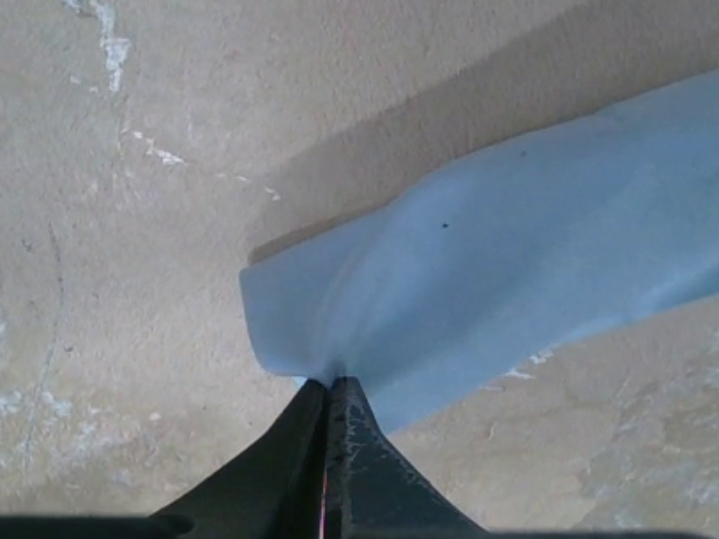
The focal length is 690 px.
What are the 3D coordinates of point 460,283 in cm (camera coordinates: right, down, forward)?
(2.2, 0.3, 14.8)

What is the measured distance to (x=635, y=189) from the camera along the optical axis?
14.0 cm

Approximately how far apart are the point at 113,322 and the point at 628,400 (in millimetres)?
152

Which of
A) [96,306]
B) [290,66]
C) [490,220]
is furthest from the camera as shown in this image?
[96,306]

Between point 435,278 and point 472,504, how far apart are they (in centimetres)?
10.6

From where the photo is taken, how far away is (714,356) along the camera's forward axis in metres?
0.20

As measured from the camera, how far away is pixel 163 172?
6.87 inches

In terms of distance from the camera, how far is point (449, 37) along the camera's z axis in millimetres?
164

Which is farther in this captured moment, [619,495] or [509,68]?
[619,495]

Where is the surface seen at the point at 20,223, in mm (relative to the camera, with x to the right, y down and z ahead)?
(-88, -12, 179)

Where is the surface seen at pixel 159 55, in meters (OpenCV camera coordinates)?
(-0.047, -0.051, 0.164)

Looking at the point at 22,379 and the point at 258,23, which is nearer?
the point at 258,23

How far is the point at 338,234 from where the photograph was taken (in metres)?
0.17

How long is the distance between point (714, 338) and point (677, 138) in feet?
0.29

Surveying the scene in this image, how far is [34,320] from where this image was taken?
7.47 inches

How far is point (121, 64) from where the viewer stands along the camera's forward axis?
16.4 centimetres

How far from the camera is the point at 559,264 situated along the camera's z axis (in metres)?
0.15

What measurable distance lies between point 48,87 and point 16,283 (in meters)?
0.05

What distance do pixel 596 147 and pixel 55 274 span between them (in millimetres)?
140

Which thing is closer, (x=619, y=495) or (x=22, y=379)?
(x=22, y=379)

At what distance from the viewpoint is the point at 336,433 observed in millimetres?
109

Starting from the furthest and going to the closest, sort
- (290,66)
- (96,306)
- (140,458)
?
1. (140,458)
2. (96,306)
3. (290,66)

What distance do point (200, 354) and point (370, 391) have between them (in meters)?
0.06
